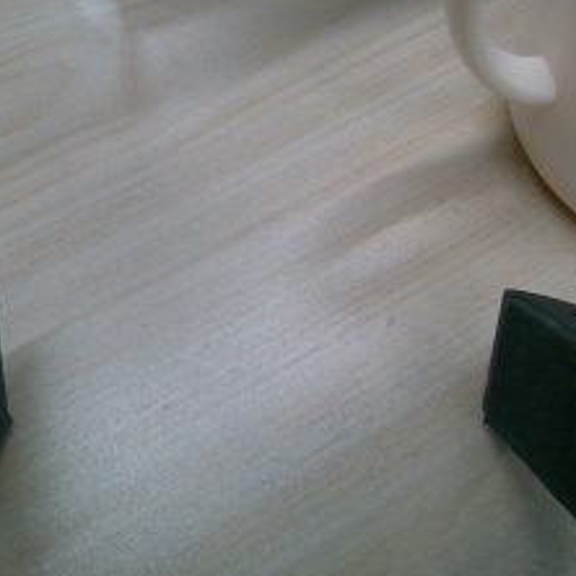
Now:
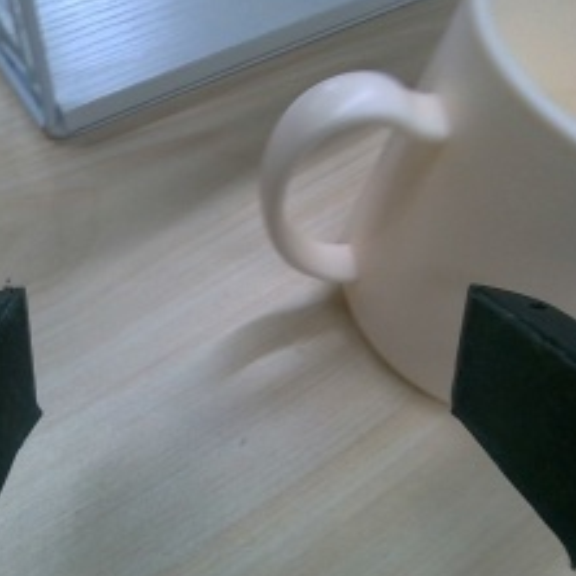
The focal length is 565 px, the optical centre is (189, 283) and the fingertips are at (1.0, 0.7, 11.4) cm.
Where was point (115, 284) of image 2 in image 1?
[205, 128]
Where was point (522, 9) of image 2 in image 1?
out of view
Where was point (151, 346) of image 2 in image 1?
[257, 201]
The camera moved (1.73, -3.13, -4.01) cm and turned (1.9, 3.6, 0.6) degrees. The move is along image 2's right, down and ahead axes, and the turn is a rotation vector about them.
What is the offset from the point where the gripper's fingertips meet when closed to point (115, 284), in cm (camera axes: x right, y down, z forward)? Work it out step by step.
In image 1: (205, 128)
Lens distortion: small
Without the rotation = (205, 128) rotated by (-1.9, -3.6, -0.6) degrees = (168, 148)
Disparity in y = 148 - 284 = -136 px
Pixels from centre = 148 - 283 = -135 px
Depth = (focal length * move down - pixels from centre * move ahead) / disparity = (565 * (-3.13) - (-135) * (-4.01)) / (-136) = (-1768.45 - 541.35) / (-136) = -2309.8 / (-136) = 17.0 cm
Right of the camera = (x - centre x) * depth / focal length = (115 - 189) * 17.0 / 565 = -2.2 cm
Down from the camera = (y - centre y) * depth / focal length = (284 - 283) * 17.0 / 565 = 0.0 cm
From the fingertips = (right, down, depth) - fingertips = (-2.2, 0.0, 17.0) - (1.0, 0.7, 11.4) = (-3.2, -0.7, 5.6) cm
Is that point where the fingertips would close? no
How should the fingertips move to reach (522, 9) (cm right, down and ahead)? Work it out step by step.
In image 1: out of view, so can't triangulate
Estimated depth ≈ 13.3 cm
Right of the camera = (x - centre x) * depth / focal length = (522 - 189) * 13.3 / 565 = 7.8 cm
Down from the camera = (y - centre y) * depth / focal length = (9 - 283) * 13.3 / 565 = -6.4 cm
From the fingertips = (right, down, depth) - fingertips = (7.8, -6.4, 13.3) - (1.0, 0.7, 11.4) = (6.8, -7.1, 1.9) cm
Is that point where the fingertips would close? no
